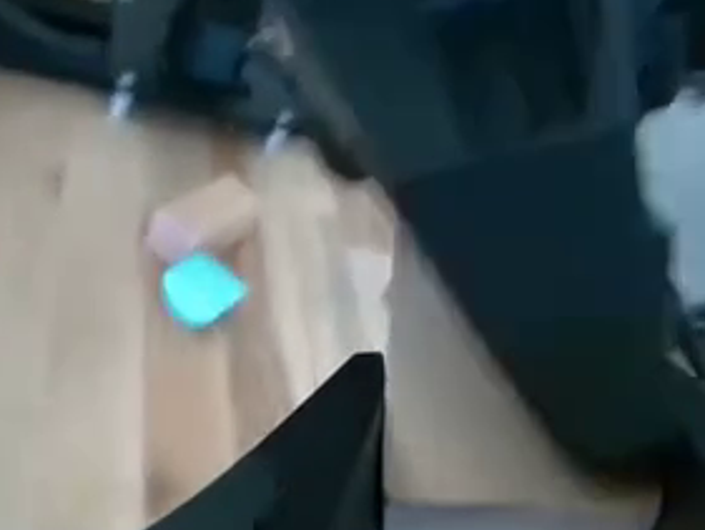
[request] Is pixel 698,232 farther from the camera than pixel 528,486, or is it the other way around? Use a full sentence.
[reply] Seen from the camera, of pixel 698,232 and pixel 528,486 the further one is pixel 698,232.
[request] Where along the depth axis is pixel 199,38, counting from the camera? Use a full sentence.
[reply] The z-distance from the camera to pixel 199,38 is 53.7 centimeters.
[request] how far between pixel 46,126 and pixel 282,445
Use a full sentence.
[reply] Pixel 282,445 lies at a distance from pixel 46,126 of about 47.8 centimeters.
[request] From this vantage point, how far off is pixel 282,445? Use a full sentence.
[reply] From the viewpoint of this photo, pixel 282,445 is 7.8 centimeters away.
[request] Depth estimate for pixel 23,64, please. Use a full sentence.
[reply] Measured from the camera, pixel 23,64 is 52.9 centimeters away.
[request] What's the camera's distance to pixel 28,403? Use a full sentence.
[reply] The distance from the camera to pixel 28,403 comes out to 37.5 centimeters.
